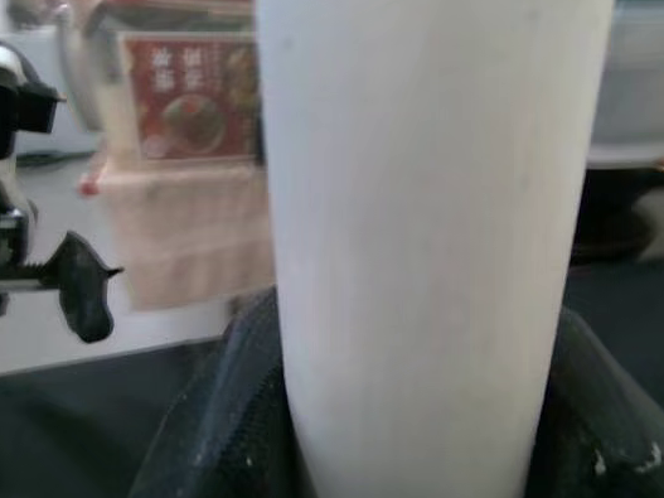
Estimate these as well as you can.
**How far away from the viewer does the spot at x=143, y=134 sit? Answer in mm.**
Around 650 mm.

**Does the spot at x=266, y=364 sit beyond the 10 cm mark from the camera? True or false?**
False.

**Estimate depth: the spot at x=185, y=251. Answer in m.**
Around 0.688 m.

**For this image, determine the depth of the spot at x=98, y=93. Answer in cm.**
Around 63.0 cm.

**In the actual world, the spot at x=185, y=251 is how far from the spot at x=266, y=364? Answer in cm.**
Around 65.0 cm.

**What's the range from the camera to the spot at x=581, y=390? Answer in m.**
Around 0.061 m.

